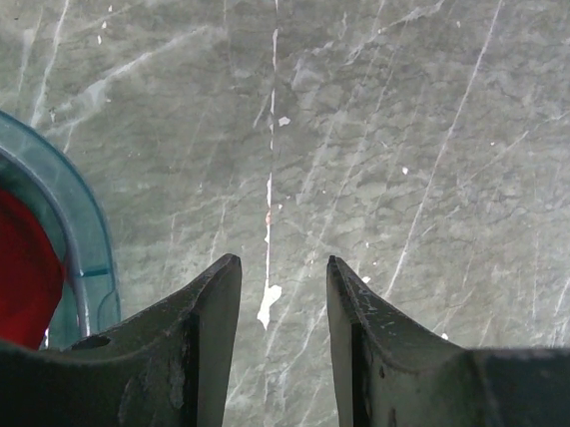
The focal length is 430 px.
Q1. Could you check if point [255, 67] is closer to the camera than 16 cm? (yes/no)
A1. No.

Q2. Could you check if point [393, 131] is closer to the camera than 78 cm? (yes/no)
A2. Yes.

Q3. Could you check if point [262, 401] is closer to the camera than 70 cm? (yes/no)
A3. Yes.

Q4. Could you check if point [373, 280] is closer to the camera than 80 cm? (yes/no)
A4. Yes.

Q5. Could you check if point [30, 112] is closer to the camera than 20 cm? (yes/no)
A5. No.

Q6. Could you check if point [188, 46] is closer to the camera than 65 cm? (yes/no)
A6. Yes.

